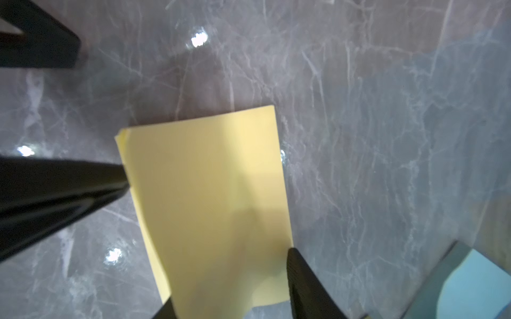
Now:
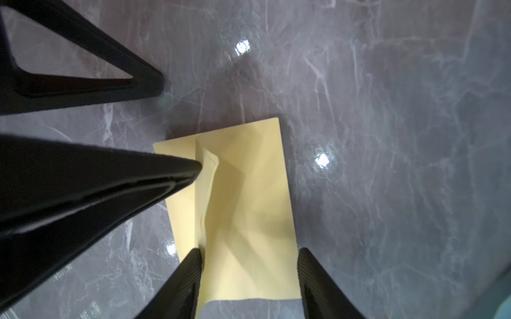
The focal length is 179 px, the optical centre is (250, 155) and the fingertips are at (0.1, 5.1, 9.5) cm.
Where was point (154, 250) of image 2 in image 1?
[106, 273]
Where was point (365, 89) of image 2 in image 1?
[355, 92]
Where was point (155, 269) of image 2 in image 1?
[107, 297]
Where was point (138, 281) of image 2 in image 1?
[80, 316]
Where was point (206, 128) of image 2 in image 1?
[186, 119]
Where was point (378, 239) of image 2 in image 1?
[358, 235]
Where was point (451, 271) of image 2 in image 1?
[410, 258]
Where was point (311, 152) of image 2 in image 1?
[303, 151]
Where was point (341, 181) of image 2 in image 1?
[330, 181]
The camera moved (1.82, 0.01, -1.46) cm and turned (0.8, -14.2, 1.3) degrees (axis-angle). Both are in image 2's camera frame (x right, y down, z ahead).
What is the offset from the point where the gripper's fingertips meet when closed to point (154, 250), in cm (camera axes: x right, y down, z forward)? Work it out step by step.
Same point in image 1: (106, 273)
Lens distortion: small
Corrected for the turn = (106, 273) rotated by (-0.8, 14.2, -1.3) degrees = (169, 262)
Shift in x = 169 - 154 = 15 px
Pixels from centre = 169 - 250 = -81 px
Depth = (focal length × move right - pixels from centre × move ahead) / shift = (179 × 1.82 - (-81) × (-1.46)) / 15 = (325.78 - 118.26) / 15 = 207.52 / 15 = 13.8 cm
Right of the camera ≈ -7.3 cm
Down from the camera ≈ 6.9 cm
Offset = (right, down, depth) - fingertips = (-7.3, 6.9, 13.8) - (0.1, 5.1, 9.5) = (-7.4, 1.8, 4.3) cm
If I closed now, would that point be between the fingertips? no
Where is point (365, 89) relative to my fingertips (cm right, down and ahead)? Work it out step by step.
Same point in image 1: (355, 92)
Lens distortion: small
Corrected for the turn = (355, 92) rotated by (-0.8, 14.2, -1.3) degrees = (424, 79)
Shift in x = 424 - 365 = 59 px
Pixels from centre = 424 - 250 = 174 px
Depth = (focal length × move right - pixels from centre × move ahead) / shift = (179 × 1.82 - 174 × (-1.46)) / 59 = (325.78 - (-254.04)) / 59 = 579.82 / 59 = 9.8 cm
Right of the camera ≈ 6.4 cm
Down from the camera ≈ -3.4 cm
Offset = (right, down, depth) - fingertips = (6.4, -3.4, 9.8) - (0.1, 5.1, 9.5) = (6.3, -8.5, 0.3) cm
If I closed now, would that point be between the fingertips? no
